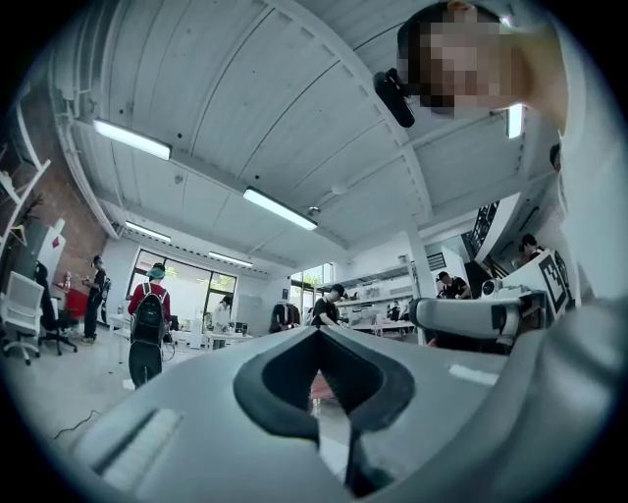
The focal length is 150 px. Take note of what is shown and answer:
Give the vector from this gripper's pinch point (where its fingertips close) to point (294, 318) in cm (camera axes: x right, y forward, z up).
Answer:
(-90.5, 567.6, -271.5)

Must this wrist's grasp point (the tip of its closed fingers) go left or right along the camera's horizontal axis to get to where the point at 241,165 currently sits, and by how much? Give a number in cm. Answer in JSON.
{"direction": "left", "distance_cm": 98.3}

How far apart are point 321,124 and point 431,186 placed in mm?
1873

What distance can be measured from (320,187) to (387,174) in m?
0.955

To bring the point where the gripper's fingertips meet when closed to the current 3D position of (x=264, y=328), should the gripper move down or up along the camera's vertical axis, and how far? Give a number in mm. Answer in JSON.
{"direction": "down", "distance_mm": 2824}

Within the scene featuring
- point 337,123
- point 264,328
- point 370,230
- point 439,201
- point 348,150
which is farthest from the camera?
point 264,328

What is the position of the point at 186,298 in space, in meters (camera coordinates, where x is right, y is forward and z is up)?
(-4.310, 3.870, -1.535)

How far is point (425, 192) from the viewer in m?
1.799

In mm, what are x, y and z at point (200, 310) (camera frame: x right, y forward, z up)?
(-3808, 3940, -1937)

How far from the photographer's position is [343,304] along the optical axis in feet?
8.283

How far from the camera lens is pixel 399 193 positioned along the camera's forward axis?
81.04 inches

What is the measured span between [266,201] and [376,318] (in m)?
2.339

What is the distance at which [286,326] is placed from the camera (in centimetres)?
538.8

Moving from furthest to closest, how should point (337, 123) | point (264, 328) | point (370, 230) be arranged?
point (264, 328)
point (370, 230)
point (337, 123)

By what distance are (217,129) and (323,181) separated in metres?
1.475

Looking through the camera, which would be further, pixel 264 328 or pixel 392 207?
pixel 264 328

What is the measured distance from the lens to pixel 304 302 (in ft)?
20.957

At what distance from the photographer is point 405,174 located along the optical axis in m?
1.742

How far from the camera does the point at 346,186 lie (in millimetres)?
1747

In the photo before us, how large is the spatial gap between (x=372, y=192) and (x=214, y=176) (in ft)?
7.376

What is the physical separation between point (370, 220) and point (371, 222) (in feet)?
0.225

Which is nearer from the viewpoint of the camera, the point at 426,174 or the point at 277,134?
the point at 277,134

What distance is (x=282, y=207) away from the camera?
1.903 metres

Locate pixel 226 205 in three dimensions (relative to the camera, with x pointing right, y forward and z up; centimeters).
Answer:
(-158.7, 230.1, 81.5)

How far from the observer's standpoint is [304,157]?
63.51 inches

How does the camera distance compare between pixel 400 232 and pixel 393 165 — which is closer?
pixel 393 165

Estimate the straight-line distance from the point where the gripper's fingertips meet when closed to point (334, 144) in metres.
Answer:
1.868
